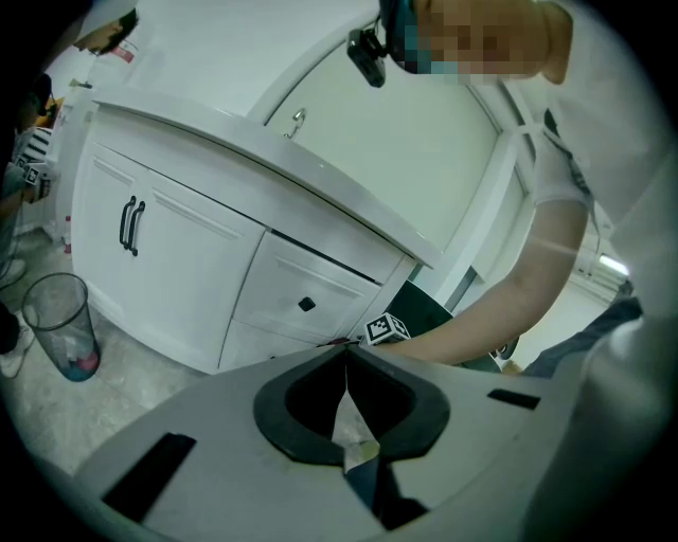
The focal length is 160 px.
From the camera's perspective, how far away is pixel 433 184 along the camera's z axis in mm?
979

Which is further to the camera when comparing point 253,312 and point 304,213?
point 253,312

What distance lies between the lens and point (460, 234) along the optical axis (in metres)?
1.17

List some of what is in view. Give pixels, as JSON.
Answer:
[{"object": "round wire waste bin", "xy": [59, 328]}]

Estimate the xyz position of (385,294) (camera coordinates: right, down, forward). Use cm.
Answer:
(10.7, 6.4, 39.1)

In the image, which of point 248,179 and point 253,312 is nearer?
point 248,179

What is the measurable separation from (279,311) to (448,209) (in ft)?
4.45

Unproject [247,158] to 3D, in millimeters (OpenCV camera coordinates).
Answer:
(-161, -189, 216)

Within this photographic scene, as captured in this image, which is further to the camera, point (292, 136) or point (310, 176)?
point (292, 136)

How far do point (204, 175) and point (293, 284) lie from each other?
0.880 ft

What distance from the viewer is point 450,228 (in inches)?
45.47

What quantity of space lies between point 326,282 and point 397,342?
0.671 feet

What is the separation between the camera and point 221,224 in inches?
9.63

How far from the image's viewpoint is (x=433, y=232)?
112.5 centimetres

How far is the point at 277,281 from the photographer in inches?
12.22

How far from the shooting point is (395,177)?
0.90 metres

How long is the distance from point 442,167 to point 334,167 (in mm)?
1187

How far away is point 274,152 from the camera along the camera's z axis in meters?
0.20
